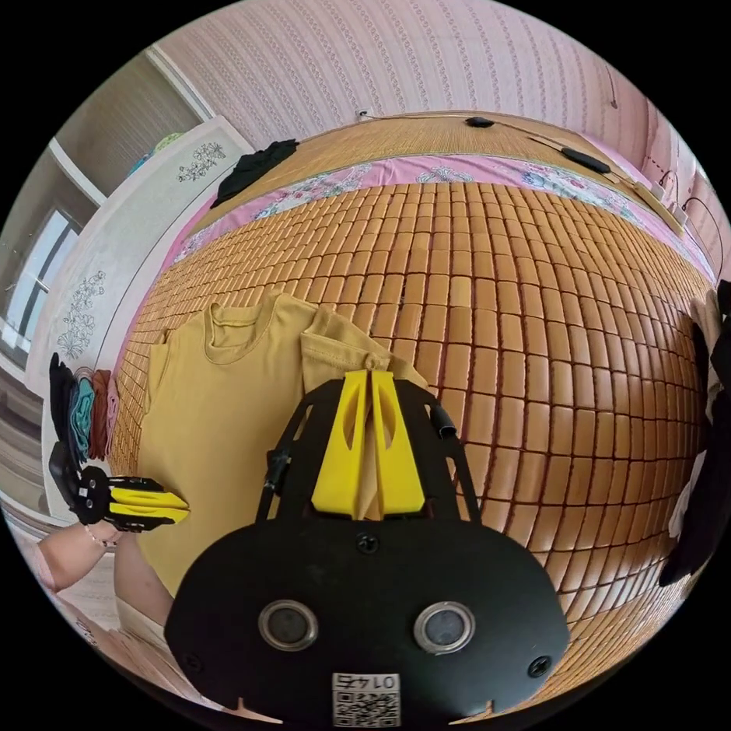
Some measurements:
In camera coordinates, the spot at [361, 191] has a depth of 0.301 m.
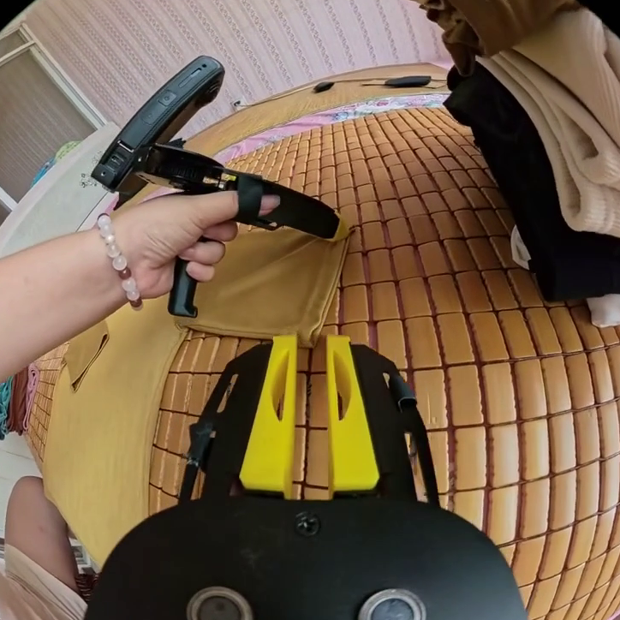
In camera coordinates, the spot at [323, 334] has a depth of 0.170 m.
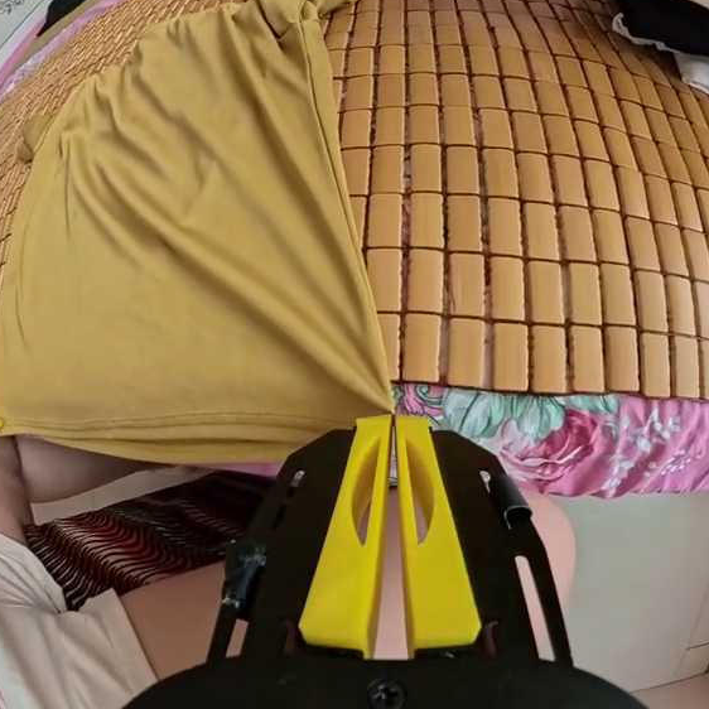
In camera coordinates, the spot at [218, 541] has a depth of 0.363 m.
